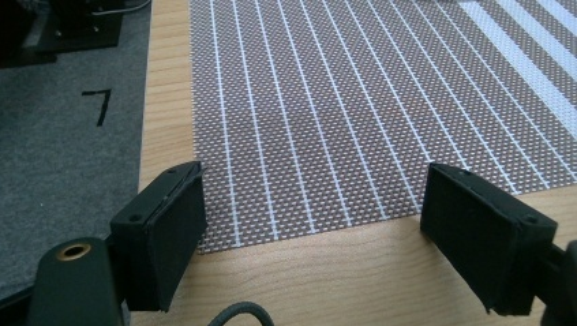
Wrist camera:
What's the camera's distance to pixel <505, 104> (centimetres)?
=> Looking through the camera, pixel <505, 104> is about 12.9 centimetres away.
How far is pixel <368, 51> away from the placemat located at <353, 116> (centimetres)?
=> Measured point to point, pixel <368, 51> and the placemat located at <353, 116> are 4.4 centimetres apart.
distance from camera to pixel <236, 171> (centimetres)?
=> The z-distance from the camera to pixel <236, 171> is 11.3 centimetres.
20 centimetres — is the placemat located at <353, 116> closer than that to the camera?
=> Yes.
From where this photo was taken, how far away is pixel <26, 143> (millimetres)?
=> The range from the camera to pixel <26, 143> is 860 millimetres.
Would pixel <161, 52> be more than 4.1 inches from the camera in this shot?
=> Yes.
